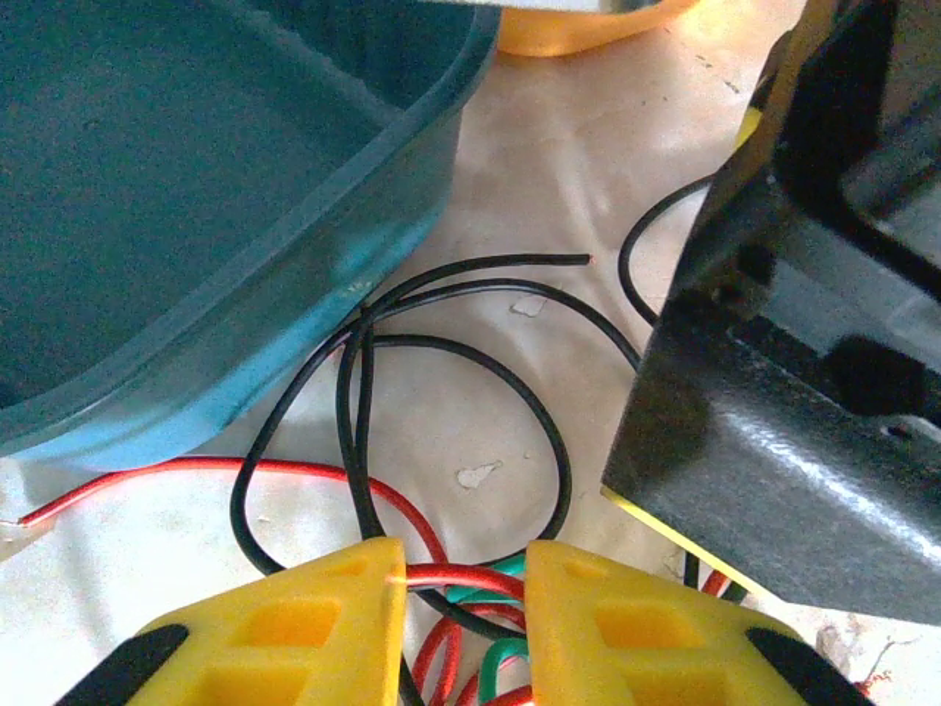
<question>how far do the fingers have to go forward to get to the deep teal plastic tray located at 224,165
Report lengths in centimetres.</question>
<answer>11.8 centimetres.</answer>
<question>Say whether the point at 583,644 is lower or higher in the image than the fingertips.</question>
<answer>Lower.</answer>
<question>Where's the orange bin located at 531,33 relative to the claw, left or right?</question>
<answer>Right.</answer>
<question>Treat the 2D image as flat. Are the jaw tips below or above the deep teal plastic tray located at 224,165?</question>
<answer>Below.</answer>
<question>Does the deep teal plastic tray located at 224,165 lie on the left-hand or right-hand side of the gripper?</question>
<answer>Left.</answer>
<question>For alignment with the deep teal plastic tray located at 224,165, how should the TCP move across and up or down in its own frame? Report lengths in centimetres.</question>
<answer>7.5 centimetres to the left and 4.7 centimetres up.</answer>
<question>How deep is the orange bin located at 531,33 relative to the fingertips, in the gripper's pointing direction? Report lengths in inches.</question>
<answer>5.8 inches.</answer>
